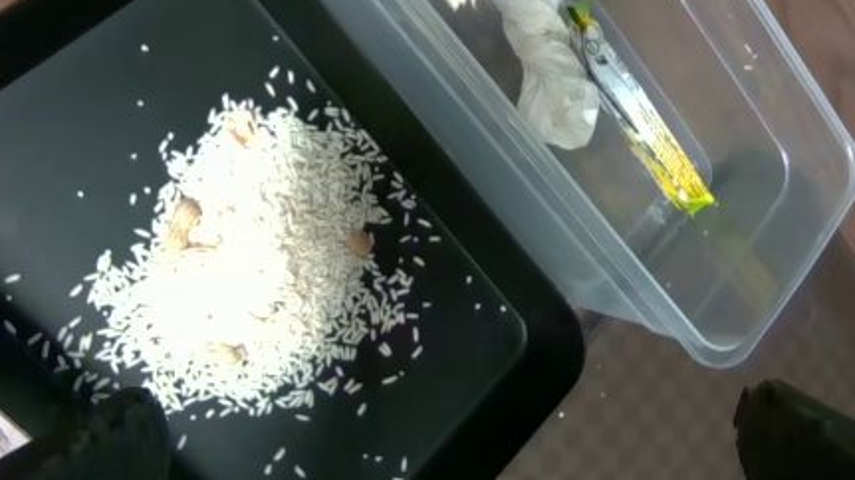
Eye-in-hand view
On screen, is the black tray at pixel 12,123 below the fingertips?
no
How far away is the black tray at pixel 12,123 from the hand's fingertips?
approximately 244 millimeters
